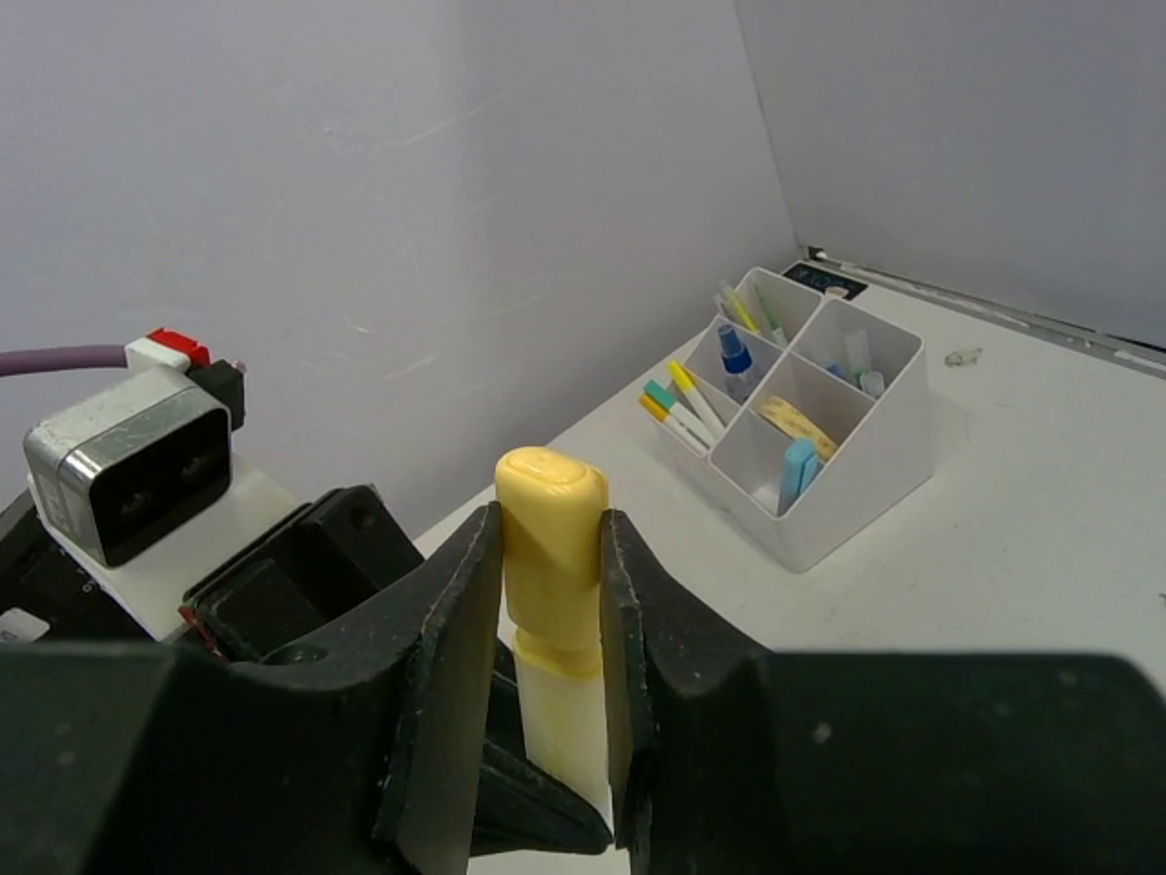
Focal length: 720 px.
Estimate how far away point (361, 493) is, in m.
0.222
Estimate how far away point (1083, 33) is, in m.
0.482
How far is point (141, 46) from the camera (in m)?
0.527
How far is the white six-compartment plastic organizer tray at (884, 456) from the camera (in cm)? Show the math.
Physical span: about 18.6 cm
Opposite edges: (733, 515), (880, 319)
Span in pixels = sqrt((880 - 733)^2 + (515 - 319)^2) = 245 px
Distance = focal length * physical span / span in pixels = 720 * 18.6 / 245 = 54.7 cm
